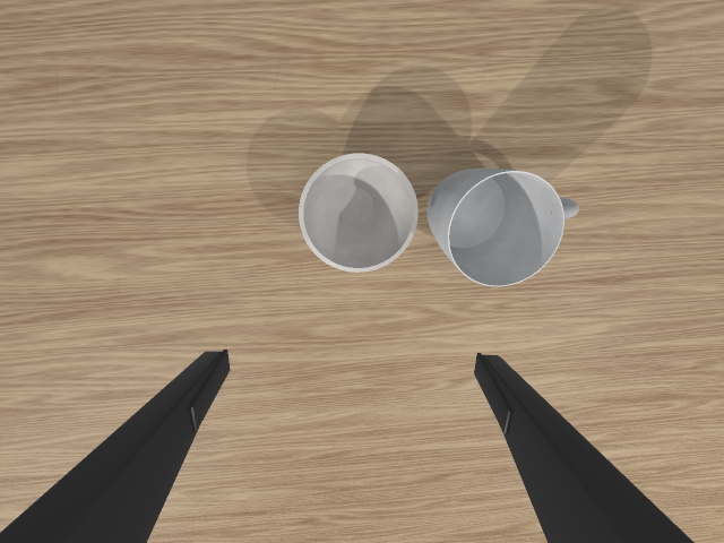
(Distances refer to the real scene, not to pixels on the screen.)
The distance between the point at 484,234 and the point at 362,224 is 12.1 centimetres.
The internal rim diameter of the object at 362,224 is 9.0 centimetres.
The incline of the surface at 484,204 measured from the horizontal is 0°.
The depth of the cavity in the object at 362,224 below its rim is 4.9 centimetres.
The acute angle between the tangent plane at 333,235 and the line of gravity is 35°.
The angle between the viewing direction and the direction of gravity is 20°.
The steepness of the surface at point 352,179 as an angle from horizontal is 49°.
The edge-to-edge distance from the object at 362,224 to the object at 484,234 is 1.5 centimetres.
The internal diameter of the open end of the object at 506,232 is 8.5 centimetres.
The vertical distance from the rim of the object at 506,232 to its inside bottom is 8.6 centimetres.
